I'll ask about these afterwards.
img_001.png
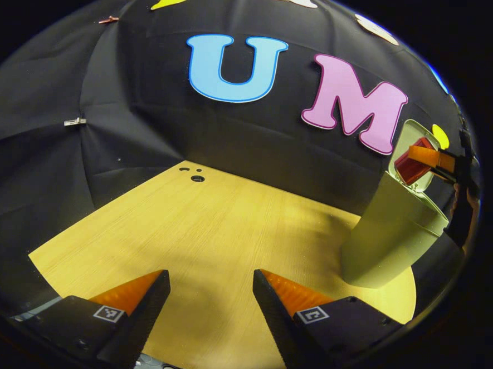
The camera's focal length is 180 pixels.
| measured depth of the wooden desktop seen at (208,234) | 16 inches |
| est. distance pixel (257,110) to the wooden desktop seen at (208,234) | 18 inches |
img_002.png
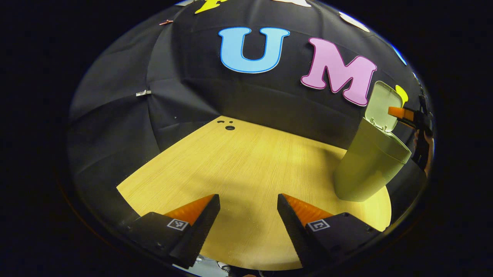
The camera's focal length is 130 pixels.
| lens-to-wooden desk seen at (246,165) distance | 17 inches |
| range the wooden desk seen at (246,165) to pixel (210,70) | 23 inches |
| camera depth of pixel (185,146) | 19 inches |
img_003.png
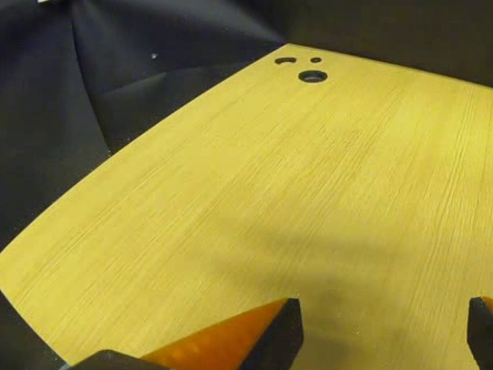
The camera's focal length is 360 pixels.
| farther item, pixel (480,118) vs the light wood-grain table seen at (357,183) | Pixel (480,118) |
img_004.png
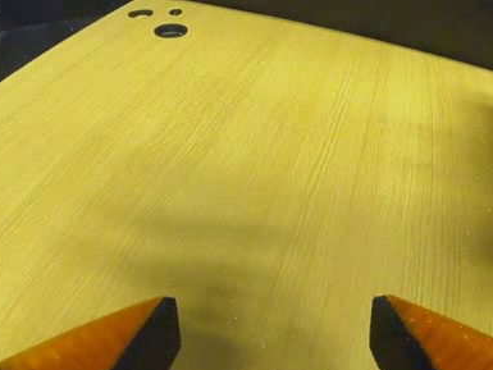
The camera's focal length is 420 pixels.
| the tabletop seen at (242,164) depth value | 16 inches |
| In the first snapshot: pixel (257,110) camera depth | 22 inches |
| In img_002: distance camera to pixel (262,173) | 16 inches |
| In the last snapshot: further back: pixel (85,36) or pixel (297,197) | Pixel (85,36) |
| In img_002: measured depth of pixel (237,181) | 14 inches |
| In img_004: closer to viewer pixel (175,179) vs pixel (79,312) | Pixel (79,312) |
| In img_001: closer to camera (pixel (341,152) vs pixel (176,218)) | Pixel (176,218) |
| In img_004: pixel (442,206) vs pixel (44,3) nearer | Pixel (442,206) |
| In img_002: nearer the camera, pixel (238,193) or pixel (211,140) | Pixel (238,193) |
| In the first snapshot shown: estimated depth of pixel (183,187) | 23 inches |
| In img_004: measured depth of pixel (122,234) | 13 inches |
